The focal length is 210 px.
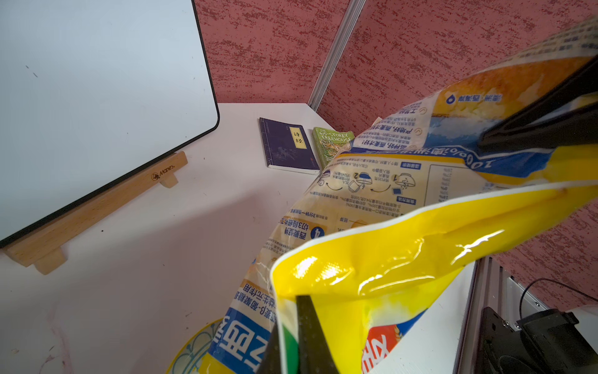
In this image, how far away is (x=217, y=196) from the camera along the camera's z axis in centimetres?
36.7

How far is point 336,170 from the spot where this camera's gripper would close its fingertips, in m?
0.106

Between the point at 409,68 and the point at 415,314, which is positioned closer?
the point at 415,314

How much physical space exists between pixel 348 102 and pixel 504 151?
27.43 inches

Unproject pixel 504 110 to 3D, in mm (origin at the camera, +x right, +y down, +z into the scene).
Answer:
(141, -47, 141)

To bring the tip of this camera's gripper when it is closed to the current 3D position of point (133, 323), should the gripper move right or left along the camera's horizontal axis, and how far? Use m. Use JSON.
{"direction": "left", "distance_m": 0.171}

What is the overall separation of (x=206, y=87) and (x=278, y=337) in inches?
15.63

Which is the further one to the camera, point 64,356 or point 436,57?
point 436,57

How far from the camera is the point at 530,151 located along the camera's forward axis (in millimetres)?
120

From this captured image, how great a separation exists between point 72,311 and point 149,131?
0.202 metres

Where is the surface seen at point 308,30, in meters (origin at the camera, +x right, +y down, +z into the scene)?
(0.036, -0.434, 0.630)

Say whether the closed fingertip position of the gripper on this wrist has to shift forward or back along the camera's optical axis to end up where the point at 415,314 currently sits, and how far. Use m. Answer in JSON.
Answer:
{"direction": "forward", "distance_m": 0.033}

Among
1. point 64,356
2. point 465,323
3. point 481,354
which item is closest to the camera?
point 64,356

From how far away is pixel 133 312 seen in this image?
225 millimetres

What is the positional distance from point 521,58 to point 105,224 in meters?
0.439

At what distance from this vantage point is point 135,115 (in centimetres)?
26.7

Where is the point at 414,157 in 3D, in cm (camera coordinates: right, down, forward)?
(8.6, -1.9, 15.3)

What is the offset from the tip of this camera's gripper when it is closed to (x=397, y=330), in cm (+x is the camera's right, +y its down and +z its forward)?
(6.3, 3.5, 3.6)

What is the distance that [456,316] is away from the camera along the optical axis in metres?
0.400

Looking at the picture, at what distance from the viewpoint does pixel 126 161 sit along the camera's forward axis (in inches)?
10.37

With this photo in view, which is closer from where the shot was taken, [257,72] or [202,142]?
[202,142]

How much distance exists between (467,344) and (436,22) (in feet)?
2.271

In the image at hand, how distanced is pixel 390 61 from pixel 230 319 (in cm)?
75.2

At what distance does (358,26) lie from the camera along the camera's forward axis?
688mm

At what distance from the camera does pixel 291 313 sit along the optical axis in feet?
0.260

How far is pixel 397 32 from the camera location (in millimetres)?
617

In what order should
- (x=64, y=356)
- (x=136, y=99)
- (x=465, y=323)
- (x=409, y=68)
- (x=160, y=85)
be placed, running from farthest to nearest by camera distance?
(x=409, y=68) → (x=465, y=323) → (x=160, y=85) → (x=136, y=99) → (x=64, y=356)
